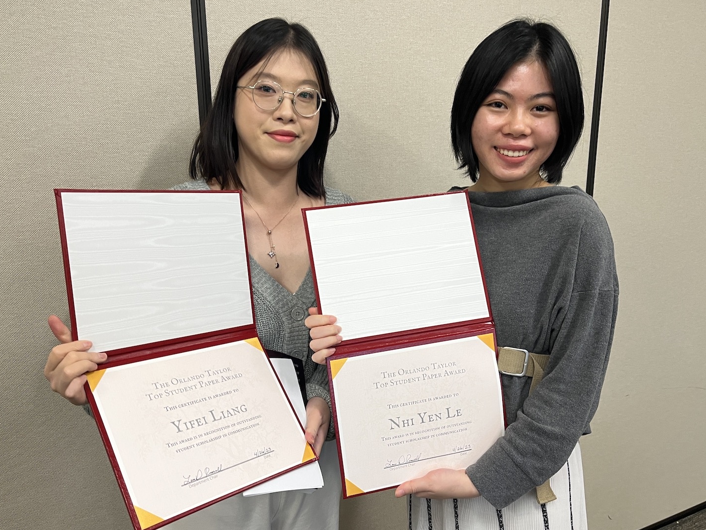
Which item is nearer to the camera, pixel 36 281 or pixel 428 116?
pixel 36 281

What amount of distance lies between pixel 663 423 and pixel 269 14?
2183 mm

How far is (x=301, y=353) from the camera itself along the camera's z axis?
3.35ft

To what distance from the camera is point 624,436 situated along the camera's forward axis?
2.06 metres

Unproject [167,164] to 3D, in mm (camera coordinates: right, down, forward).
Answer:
(-459, -248, 1242)

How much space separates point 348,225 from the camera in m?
0.85

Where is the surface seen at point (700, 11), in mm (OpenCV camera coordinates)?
(1240, -905, 1806)

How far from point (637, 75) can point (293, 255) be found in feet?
4.80

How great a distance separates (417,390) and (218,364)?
13.2 inches

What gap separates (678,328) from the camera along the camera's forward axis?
205 centimetres

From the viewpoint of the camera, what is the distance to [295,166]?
3.60 feet

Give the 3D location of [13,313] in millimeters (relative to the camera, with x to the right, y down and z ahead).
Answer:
(-762, 108, 1121)

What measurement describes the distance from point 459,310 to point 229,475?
17.9 inches

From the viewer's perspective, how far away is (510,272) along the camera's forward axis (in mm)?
899

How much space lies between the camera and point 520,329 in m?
0.89

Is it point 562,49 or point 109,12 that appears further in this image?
point 109,12

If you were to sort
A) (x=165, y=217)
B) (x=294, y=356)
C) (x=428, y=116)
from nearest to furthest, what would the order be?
1. (x=165, y=217)
2. (x=294, y=356)
3. (x=428, y=116)

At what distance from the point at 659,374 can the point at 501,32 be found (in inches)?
69.8

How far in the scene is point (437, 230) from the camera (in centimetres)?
88

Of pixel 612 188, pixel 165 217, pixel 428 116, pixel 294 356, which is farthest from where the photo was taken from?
pixel 612 188

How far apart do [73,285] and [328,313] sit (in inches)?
15.2

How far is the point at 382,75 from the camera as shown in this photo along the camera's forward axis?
1417 mm

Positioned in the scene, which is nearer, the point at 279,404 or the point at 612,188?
the point at 279,404
